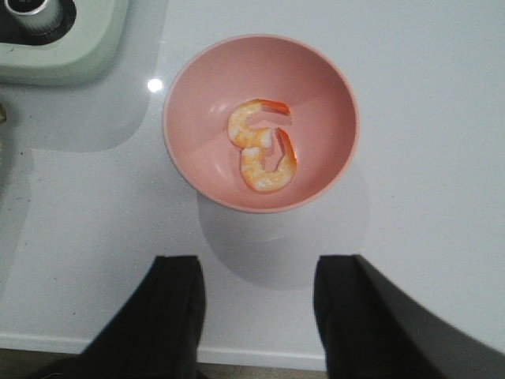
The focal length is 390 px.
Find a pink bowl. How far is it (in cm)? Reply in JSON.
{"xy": [242, 69], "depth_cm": 30.5}
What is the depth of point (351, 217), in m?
0.31
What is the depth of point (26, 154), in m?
0.32
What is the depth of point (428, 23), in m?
0.37
